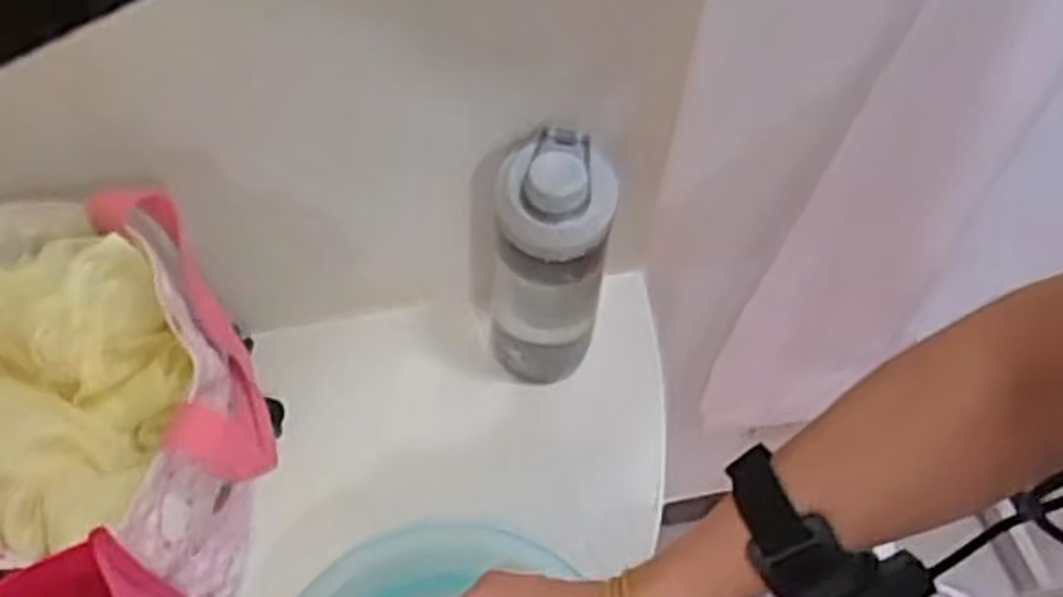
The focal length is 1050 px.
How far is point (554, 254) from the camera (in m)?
0.648
